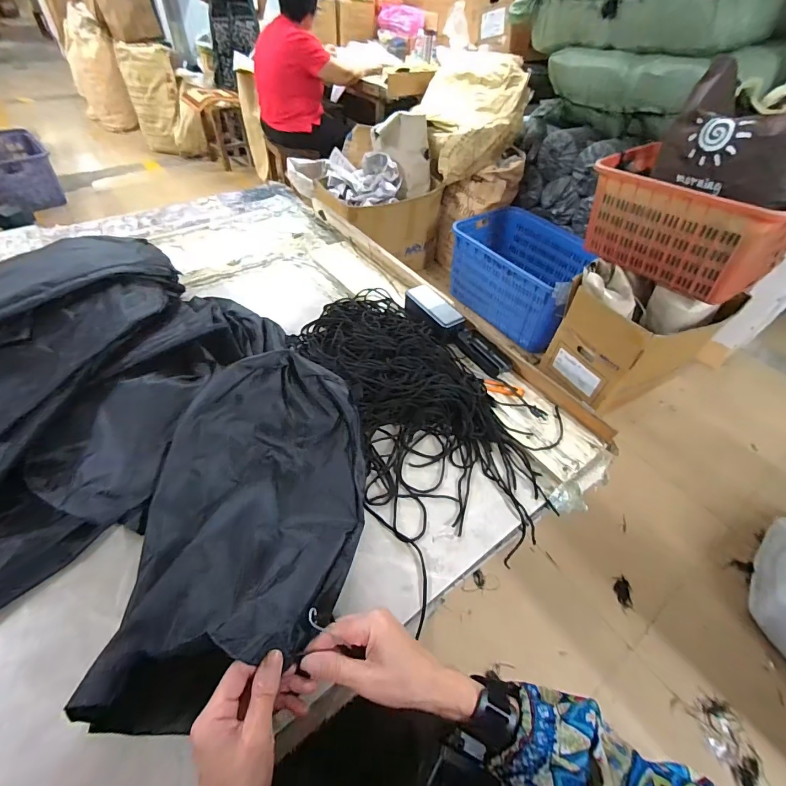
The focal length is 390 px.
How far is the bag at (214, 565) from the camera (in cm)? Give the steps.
Edge pixels: (300, 354), (151, 735)
Real span: about 47.7 cm
Apparent span = sqrt((300 - 151)^2 + (735 - 354)^2) = 409 px
Distance = focal length * real span / apparent span = 390 * 47.7 / 409 = 45.5 cm
